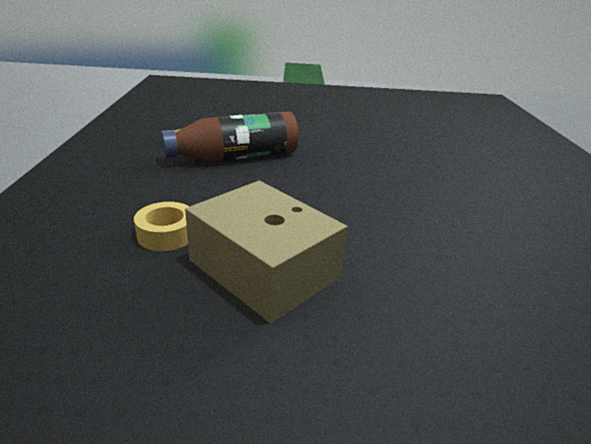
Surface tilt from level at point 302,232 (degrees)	0 deg
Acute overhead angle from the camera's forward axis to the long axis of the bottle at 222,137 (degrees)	65 deg
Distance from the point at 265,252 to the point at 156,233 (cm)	11.5 cm
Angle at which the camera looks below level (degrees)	31 deg
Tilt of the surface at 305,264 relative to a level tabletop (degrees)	90 deg
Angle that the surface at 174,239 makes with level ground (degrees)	90 deg
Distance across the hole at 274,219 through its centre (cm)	1.5 cm
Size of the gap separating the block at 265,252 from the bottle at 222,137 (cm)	13.6 cm
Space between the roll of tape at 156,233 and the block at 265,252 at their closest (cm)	1.9 cm
